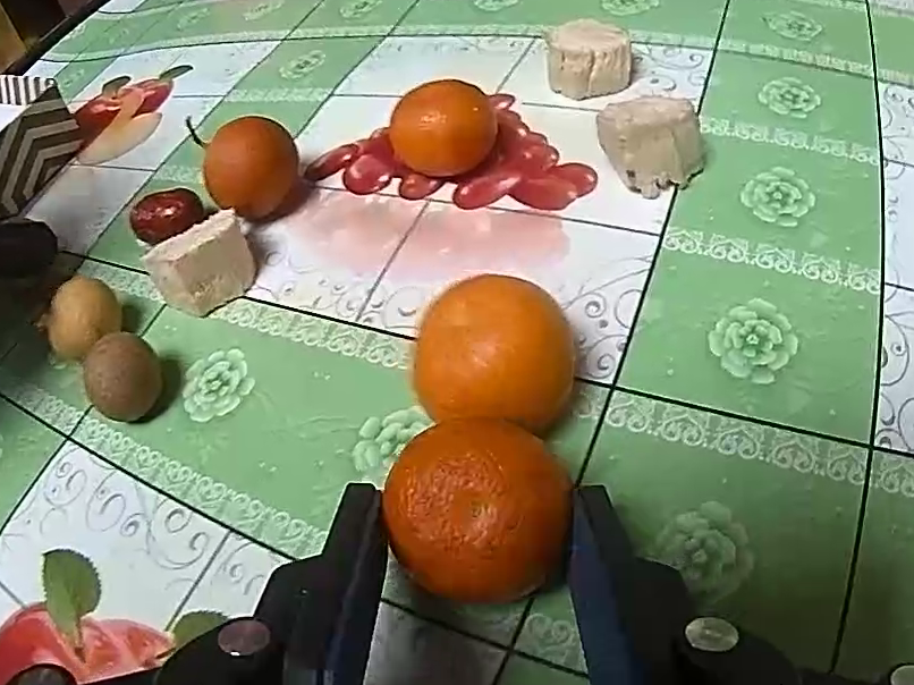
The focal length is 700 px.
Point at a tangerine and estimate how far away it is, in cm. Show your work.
Location: (442, 126)
Endpoints: (394, 152), (490, 104)
Size in pixels = √((490 − 394)² + (152 − 104)²) = 107 px
True size ≈ 3.1 cm
Distance from the camera = focal length × true size / size in pixels = 700 × 3.1 / 107 = 20.3 cm
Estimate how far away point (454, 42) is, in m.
0.26
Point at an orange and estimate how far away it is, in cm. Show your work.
Location: (474, 495)
Endpoints: (383, 510), (568, 510)
Size in pixels = 568 − 383 = 185 px
True size ≈ 3.1 cm
Distance from the camera = focal length × true size / size in pixels = 700 × 3.1 / 185 = 11.7 cm
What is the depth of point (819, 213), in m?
0.17
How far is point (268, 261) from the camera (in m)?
0.20
